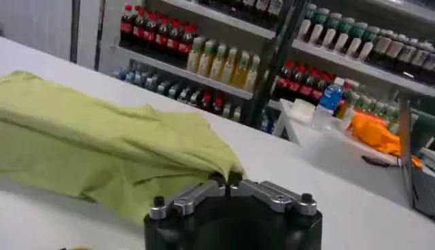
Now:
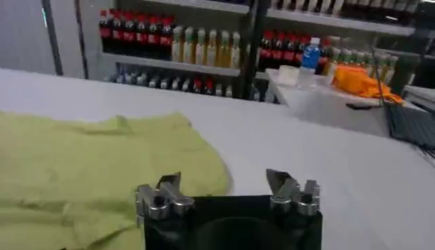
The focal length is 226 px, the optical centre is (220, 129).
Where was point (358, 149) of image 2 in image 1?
[375, 218]
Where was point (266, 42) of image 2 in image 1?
[285, 71]
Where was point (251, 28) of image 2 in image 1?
[272, 55]
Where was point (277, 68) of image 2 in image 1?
[292, 100]
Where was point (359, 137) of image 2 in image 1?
[376, 201]
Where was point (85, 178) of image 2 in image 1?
[31, 192]
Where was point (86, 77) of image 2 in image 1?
[96, 68]
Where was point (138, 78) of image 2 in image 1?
[148, 79]
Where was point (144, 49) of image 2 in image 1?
[160, 52]
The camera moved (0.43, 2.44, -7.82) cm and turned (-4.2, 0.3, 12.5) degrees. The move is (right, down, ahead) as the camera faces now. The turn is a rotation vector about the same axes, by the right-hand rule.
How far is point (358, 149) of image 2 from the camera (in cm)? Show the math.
In image 1: (375, 218)
Lens distortion: small
Without the rotation = (375, 218) rotated by (4.2, -0.3, -12.5) degrees = (384, 165)
Shift in x = 384 - 358 = 26 px
Pixels from centre = 384 - 220 = 164 px
Depth = (focal length * move right - pixels from centre * move ahead) / shift = (226 * 0.43 - 164 * (-7.82)) / 26 = (97.18 - (-1282.48)) / 26 = 1379.66 / 26 = 53.1 cm
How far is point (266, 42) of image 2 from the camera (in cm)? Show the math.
In image 1: (285, 71)
Lens distortion: small
Without the rotation = (285, 71) rotated by (4.2, -0.3, -12.5) degrees = (269, 40)
Shift in x = 269 - 266 = 3 px, too small to triangulate
Estimated depth ~ 134.8 cm
